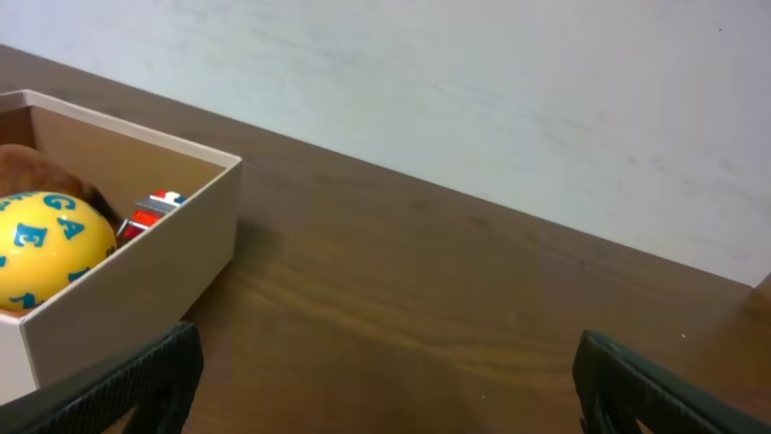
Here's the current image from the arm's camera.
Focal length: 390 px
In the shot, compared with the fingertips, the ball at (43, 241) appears higher.
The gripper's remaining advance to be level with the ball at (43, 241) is 9.3 centimeters.
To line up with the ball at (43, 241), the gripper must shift left.
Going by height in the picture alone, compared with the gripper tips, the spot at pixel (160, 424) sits lower.
